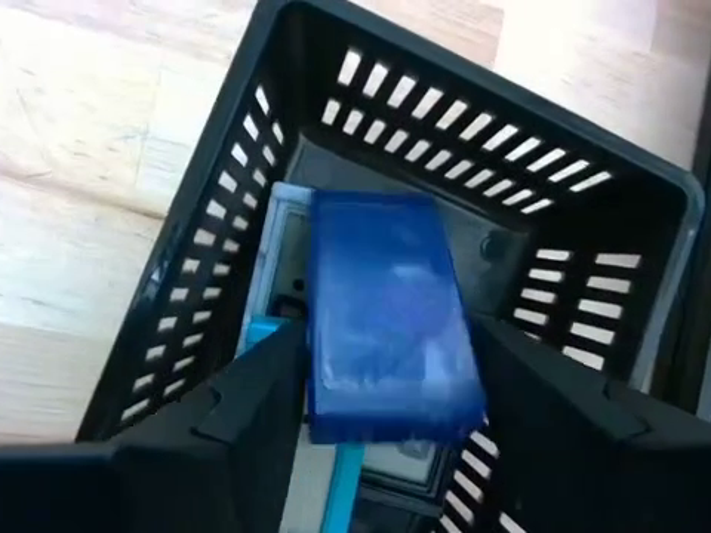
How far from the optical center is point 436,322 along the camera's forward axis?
102 millimetres

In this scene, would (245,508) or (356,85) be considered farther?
(356,85)

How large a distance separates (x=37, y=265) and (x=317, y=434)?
0.351 feet

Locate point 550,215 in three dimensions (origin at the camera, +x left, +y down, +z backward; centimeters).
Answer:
(-6.2, -1.6, -15.3)

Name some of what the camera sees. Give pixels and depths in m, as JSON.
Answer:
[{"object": "black ribbed tray", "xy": [507, 148], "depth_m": 0.126}, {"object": "blue block", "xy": [388, 296], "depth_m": 0.105}]

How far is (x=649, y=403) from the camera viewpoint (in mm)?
68

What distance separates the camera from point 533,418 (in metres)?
0.081

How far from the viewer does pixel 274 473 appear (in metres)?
0.080

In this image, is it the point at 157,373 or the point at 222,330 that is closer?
the point at 157,373

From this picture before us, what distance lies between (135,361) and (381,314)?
0.051 m

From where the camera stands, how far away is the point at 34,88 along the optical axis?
0.144 meters

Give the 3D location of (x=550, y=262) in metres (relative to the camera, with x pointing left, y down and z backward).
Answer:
(-0.061, -0.001, -0.152)

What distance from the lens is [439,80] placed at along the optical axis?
11.1 cm

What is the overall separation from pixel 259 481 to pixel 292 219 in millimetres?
73

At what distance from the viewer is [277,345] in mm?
90

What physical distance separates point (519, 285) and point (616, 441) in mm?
105

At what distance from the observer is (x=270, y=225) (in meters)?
0.127

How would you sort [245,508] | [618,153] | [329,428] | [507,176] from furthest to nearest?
[507,176]
[618,153]
[329,428]
[245,508]
